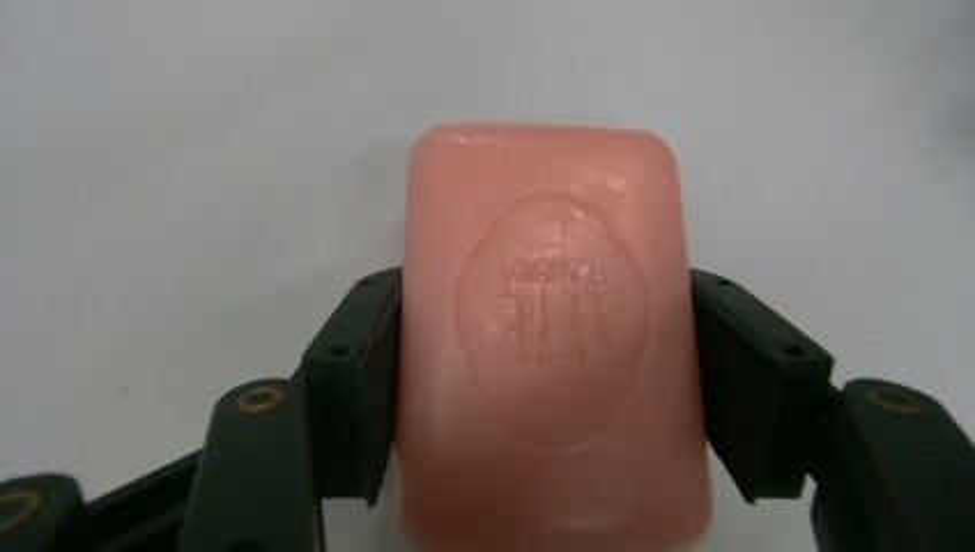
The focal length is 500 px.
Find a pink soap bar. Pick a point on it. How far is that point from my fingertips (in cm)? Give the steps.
Where the fingertips would meet: at (530, 309), depth ~ 11.4 cm
Pink soap bar: at (550, 419), depth ~ 7.0 cm
Forward = object depth - fingertip depth = 7.0 - 11.4 = -4.4 cm
Right of the fingertips ~ -0.1 cm
Down from the fingertips ~ 1.3 cm
Distance = sqrt(forward**2 + right**2 + down**2) = sqrt((-4.4)**2 + (-0.1)**2 + 1.3**2) = 4.6 cm
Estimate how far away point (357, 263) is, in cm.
11.5
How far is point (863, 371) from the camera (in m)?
0.118
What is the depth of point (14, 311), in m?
0.106
